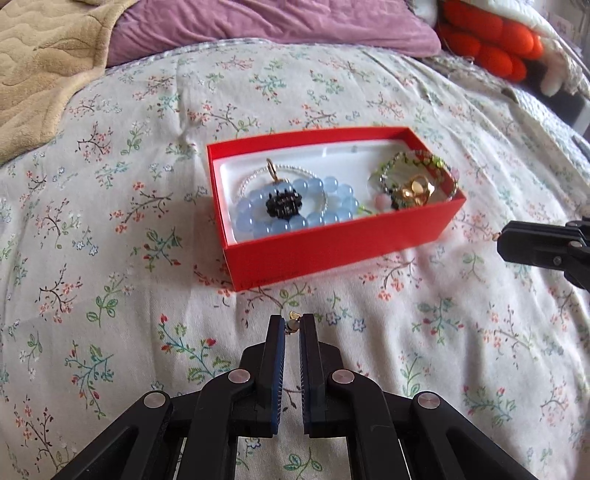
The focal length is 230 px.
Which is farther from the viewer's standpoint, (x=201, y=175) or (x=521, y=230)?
(x=201, y=175)

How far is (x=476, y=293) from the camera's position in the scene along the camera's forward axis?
0.185 meters

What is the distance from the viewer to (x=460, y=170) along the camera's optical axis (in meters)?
0.276

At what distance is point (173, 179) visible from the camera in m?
0.228

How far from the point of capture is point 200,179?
0.759ft

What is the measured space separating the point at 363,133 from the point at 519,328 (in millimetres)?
223

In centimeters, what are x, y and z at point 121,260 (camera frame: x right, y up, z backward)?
(-13.4, -1.0, -17.8)

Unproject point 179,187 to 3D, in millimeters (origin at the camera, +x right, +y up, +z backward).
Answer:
(-104, 54, -224)

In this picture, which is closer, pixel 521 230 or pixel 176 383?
pixel 521 230

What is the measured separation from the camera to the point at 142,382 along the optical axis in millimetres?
133

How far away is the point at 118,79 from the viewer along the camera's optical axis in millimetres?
288

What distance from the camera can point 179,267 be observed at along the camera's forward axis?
0.182 meters

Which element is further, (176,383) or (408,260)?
(408,260)

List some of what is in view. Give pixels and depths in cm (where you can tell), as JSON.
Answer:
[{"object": "small earring", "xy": [293, 321]}, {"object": "black beaded charm", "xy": [283, 203], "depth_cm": 16.8}, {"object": "blue bead bracelet", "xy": [295, 218]}, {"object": "floral bedspread", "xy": [110, 222], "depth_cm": 19.6}, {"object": "green beaded strand", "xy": [417, 162]}, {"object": "open red box", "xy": [332, 243], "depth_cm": 16.7}]

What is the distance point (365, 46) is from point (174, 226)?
1.928 feet

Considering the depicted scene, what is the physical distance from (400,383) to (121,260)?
0.719ft

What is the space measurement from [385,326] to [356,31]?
615 mm

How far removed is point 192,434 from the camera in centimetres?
5.2
